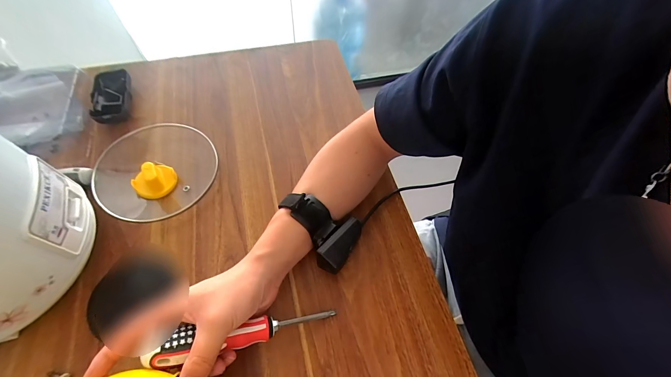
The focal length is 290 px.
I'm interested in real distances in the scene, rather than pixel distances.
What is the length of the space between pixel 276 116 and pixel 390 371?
0.420 metres

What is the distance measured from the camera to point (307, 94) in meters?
0.540

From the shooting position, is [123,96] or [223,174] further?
[123,96]

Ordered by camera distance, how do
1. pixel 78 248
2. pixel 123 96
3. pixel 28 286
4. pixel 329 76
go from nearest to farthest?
pixel 28 286 → pixel 78 248 → pixel 123 96 → pixel 329 76

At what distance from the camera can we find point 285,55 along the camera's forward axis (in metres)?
0.597

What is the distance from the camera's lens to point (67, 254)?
0.310 m

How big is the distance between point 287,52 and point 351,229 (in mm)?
430

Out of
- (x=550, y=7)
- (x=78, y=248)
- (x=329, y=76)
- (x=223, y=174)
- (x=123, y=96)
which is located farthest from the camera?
(x=329, y=76)

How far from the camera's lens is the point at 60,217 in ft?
0.990

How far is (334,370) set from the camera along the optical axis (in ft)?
1.032

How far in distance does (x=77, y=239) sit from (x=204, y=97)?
1.025ft

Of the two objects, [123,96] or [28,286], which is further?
[123,96]

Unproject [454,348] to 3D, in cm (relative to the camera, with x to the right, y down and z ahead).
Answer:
(13.4, 18.1, 33.0)

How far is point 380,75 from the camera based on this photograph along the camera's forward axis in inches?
65.04

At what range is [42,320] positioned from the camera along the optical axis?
32.6cm

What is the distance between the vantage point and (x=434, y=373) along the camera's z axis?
31.6 cm

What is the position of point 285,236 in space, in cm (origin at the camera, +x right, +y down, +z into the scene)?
(-5.6, 5.4, 32.5)

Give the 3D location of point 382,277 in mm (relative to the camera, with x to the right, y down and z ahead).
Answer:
(58, 112, 365)

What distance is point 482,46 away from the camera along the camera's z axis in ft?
0.735

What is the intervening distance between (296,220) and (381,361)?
0.182 meters

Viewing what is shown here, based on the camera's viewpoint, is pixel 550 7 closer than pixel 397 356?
Yes

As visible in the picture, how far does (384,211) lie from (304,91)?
0.278m

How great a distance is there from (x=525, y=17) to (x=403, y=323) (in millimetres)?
311
